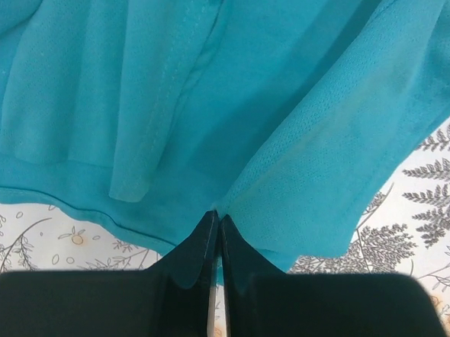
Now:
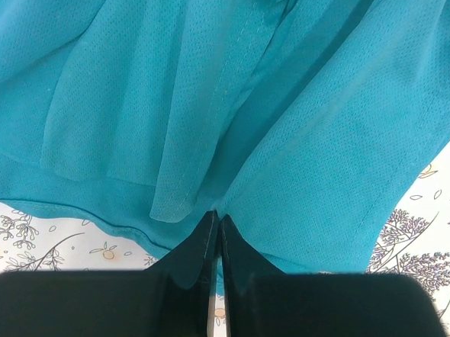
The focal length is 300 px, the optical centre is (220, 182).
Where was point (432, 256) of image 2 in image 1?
[390, 229]
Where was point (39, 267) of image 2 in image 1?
[8, 256]
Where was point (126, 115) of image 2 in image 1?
[82, 96]
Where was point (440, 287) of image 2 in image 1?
[401, 259]
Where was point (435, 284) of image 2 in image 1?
[396, 257]
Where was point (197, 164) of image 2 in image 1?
[152, 140]
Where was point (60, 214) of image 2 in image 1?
[25, 199]
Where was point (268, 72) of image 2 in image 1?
[217, 49]
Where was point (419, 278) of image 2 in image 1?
[380, 251]
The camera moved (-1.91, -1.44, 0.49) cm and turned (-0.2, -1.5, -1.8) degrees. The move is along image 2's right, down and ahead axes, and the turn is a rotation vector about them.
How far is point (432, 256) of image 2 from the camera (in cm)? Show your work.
Match in image 1: (390, 229)
Lens distortion: small
Corrected for the turn = (390, 229) rotated by (0.2, 1.5, 1.8) degrees = (399, 234)
Parallax in x = 399 − 432 = -33 px
Pixels from centre = 399 − 220 = 179 px
Depth = (focal length × move right − pixels from centre × move ahead) ÷ parallax = (300 × (-1.91) − 179 × 0.49) ÷ (-33) = (-573 − 87.71) ÷ (-33) = -660.71 ÷ (-33) = 20.0 cm
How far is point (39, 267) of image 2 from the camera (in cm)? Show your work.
Match in image 1: (8, 256)
Lens distortion: small
Corrected for the turn = (8, 256) rotated by (0.2, 1.5, 1.8) degrees = (18, 247)
Parallax in x = 18 − 39 = -21 px
Pixels from centre = 18 − 220 = -202 px
Depth = (focal length × move right − pixels from centre × move ahead) ÷ parallax = (300 × (-1.91) − (-202) × 0.49) ÷ (-21) = (-573 − (-98.98)) ÷ (-21) = -474.02 ÷ (-21) = 22.6 cm
